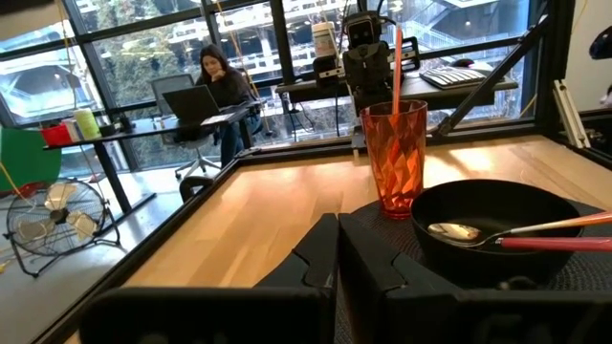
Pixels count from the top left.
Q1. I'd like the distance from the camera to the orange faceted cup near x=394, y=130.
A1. Measured from the camera, the orange faceted cup near x=394, y=130 is 39.0 centimetres away.

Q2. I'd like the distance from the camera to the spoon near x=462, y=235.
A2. Measured from the camera, the spoon near x=462, y=235 is 34.6 centimetres away.

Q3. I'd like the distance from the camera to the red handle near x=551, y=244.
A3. Measured from the camera, the red handle near x=551, y=244 is 24.4 centimetres away.

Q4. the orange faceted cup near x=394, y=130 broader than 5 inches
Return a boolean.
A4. False

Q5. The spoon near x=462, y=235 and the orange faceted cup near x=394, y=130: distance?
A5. From the spoon near x=462, y=235 to the orange faceted cup near x=394, y=130 it is 14.7 centimetres.

